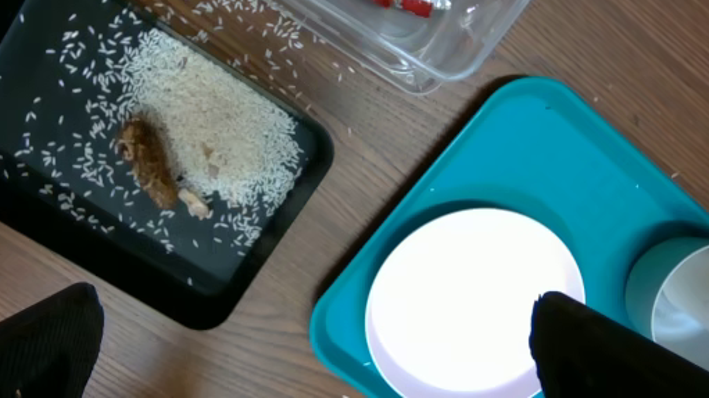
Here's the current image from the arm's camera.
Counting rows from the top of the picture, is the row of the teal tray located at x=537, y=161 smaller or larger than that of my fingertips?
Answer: smaller
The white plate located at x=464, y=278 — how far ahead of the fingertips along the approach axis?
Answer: 229 millimetres
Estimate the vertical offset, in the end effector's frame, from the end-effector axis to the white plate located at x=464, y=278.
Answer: down 198 millimetres
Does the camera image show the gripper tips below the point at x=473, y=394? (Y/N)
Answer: N
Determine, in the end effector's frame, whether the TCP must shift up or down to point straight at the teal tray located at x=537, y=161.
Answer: down
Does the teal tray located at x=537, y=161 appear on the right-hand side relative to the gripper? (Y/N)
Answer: Y
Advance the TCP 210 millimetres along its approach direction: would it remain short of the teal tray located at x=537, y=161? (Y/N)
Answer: Y
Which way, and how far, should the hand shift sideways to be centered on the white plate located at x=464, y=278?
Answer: right 125 millimetres
